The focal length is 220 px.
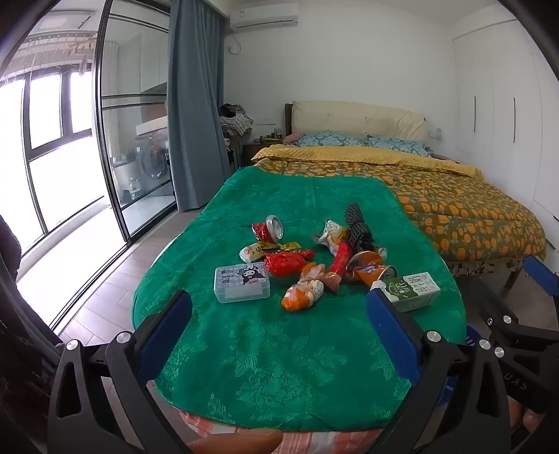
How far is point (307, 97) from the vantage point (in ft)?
7.18

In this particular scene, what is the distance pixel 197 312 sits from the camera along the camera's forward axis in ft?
1.03

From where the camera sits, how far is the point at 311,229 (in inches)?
21.02

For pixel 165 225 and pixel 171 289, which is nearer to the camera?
pixel 171 289

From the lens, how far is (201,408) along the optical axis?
17.4 cm

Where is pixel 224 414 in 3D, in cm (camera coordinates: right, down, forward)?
(-6.1, 20.2, 17.0)

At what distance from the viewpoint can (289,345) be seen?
0.853 feet

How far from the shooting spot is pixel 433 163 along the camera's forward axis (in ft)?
3.93

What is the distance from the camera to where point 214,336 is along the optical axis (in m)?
0.27

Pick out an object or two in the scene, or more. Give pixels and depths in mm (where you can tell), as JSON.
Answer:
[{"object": "grey curtain", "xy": [195, 105], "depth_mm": 1581}, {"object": "red can", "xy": [268, 228], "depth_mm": 429}, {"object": "green-and-white milk carton", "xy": [412, 291], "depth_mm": 279}, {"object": "clear plastic box", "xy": [241, 283]}, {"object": "bed", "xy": [454, 198], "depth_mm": 716}, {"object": "crushed orange can", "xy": [371, 268], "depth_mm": 330}]

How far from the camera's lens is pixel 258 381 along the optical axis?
0.698ft

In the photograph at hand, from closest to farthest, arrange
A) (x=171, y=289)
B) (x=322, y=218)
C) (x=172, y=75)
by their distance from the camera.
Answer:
(x=171, y=289) → (x=322, y=218) → (x=172, y=75)

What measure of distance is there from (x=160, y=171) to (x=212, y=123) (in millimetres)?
902

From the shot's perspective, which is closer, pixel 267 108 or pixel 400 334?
pixel 400 334

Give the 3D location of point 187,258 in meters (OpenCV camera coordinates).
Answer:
(-0.203, 0.054, 0.442)

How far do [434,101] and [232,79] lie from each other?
2.64 m

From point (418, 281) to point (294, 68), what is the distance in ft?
8.86

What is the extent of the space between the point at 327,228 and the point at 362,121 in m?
2.21
